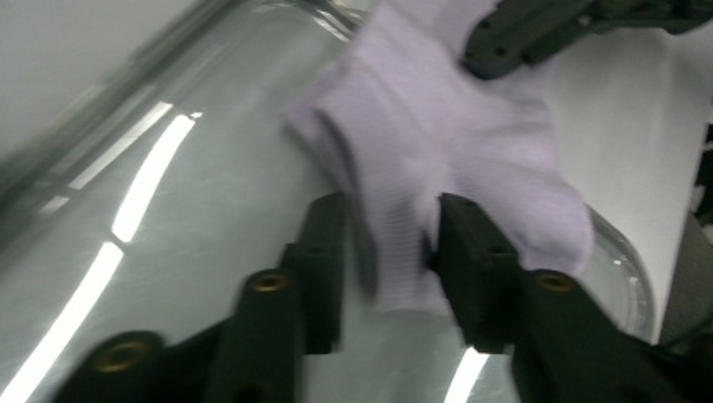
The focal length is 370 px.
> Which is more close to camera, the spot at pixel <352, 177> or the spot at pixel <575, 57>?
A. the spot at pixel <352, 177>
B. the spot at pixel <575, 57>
A
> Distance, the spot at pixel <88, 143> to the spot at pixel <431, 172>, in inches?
4 in
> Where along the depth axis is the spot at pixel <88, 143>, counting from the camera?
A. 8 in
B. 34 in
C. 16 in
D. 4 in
D
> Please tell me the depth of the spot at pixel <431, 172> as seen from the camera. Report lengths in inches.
4 in
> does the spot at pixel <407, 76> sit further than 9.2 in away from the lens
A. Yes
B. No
B
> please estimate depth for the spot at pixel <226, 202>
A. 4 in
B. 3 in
A
